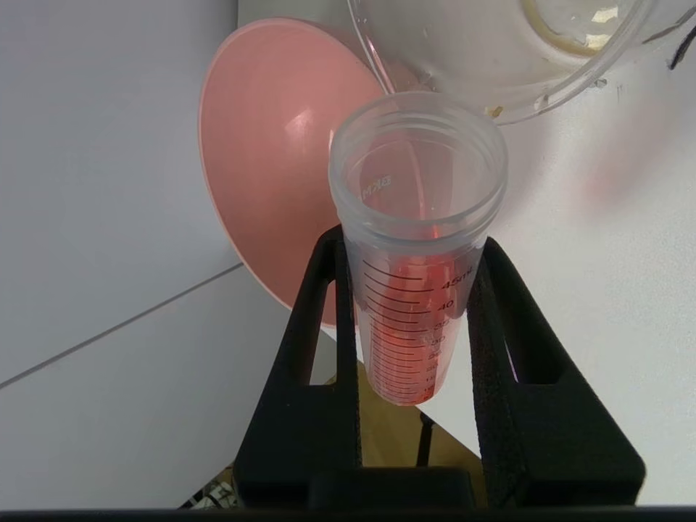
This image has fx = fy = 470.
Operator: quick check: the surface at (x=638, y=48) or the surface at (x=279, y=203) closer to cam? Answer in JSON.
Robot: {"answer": "surface at (x=638, y=48)"}
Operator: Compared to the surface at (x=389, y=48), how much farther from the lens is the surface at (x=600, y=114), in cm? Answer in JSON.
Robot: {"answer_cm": 5.6}
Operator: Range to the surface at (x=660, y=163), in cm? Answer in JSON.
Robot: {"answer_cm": 18.4}
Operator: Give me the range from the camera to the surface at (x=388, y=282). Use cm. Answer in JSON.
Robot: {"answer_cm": 10.3}
